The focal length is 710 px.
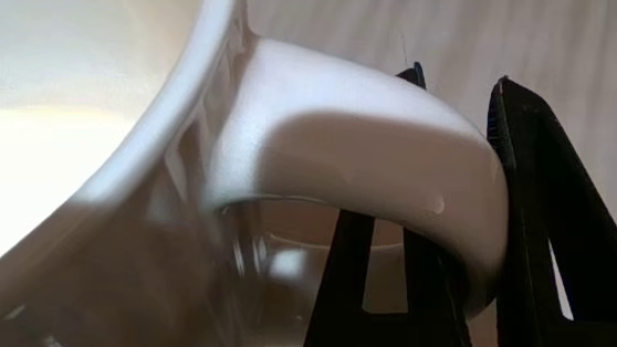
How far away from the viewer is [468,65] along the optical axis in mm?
182

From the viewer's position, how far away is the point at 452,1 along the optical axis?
0.19m

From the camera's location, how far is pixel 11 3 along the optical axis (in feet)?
0.42

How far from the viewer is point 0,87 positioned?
147 millimetres

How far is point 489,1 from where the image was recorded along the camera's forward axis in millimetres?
191

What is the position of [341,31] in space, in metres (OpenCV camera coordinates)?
(0.009, -0.038, 0.185)

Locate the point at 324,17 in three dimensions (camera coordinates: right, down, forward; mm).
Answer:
(4, -42, 186)

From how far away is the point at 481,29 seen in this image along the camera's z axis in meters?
0.19

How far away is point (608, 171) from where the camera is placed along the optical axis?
0.17 metres

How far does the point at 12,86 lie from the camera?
147 mm

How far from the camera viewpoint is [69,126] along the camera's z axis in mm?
150
